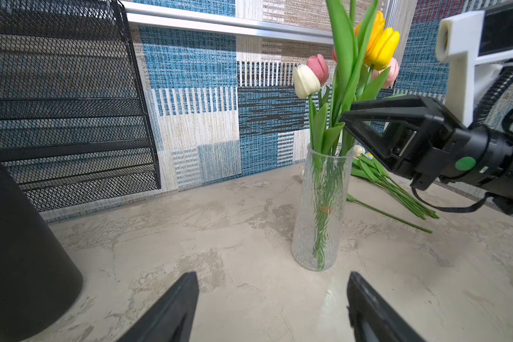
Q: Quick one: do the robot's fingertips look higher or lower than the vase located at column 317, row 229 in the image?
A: In the image, the robot's fingertips appear lower than the vase located at column 317, row 229.
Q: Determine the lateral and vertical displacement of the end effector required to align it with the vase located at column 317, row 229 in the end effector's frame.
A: Aligning the claw with the vase located at column 317, row 229 in the end effector's frame takes 7.7 centimetres right and 13.1 centimetres down.
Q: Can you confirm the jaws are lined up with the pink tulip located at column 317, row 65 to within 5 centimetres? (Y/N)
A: N
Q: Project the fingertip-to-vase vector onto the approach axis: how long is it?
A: About 17.8 centimetres.
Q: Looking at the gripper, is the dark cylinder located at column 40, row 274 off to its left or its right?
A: Hmm, left.
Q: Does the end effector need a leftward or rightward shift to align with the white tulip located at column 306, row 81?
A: The white tulip located at column 306, row 81? right.
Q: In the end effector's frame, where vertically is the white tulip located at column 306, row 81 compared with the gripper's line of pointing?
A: I'd say 6.8 centimetres up.
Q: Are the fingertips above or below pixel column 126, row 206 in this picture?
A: In the picture, the fingertips are below pixel column 126, row 206.
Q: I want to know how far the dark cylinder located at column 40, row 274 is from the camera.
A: It's 24.6 centimetres away.
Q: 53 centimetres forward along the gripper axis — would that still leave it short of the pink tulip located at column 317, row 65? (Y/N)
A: N
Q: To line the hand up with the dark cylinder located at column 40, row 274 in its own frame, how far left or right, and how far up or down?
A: You'd move 28.6 centimetres left and 13.3 centimetres down.
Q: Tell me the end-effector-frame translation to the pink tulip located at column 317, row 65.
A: Move the gripper 7.3 centimetres right, 8.7 centimetres up and 26.2 centimetres forward.
